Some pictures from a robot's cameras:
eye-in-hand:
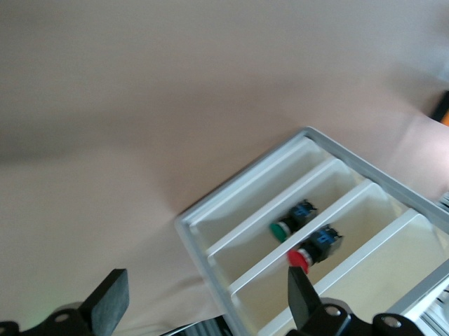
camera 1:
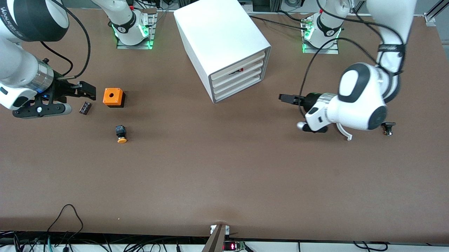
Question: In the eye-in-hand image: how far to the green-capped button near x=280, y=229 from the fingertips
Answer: Roughly 28.3 centimetres.

